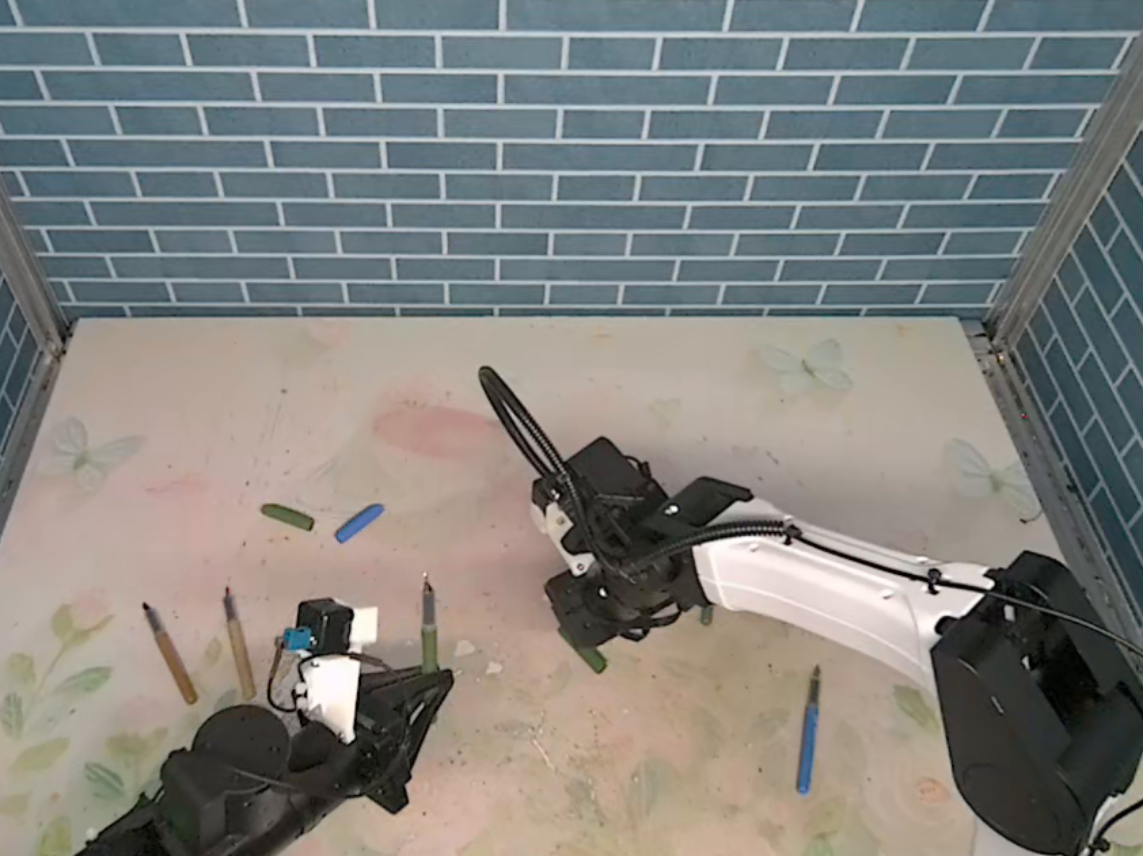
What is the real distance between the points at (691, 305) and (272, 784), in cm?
85.7
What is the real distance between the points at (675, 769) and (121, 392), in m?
0.755
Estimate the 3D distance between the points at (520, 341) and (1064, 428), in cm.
64.6
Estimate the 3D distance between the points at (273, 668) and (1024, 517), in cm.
82.6
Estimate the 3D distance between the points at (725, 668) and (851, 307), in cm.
53.7
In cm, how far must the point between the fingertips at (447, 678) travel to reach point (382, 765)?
11.0
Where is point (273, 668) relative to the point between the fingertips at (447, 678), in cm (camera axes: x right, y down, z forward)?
-10.8, -3.6, -11.0
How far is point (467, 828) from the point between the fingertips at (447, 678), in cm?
18.7
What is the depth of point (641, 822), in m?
0.860
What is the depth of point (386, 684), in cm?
72.5
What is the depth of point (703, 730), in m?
0.913
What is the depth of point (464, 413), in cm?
116.1
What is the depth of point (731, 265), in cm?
119.5
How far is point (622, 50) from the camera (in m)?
0.985
